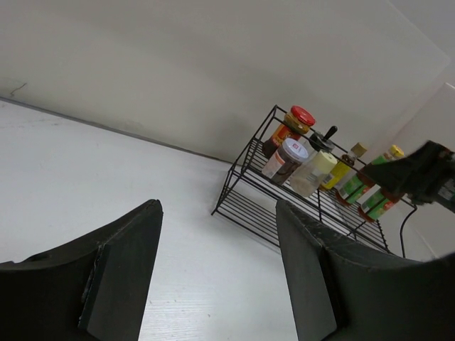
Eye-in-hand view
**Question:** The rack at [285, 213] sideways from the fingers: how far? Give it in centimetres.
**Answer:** 3 centimetres to the right

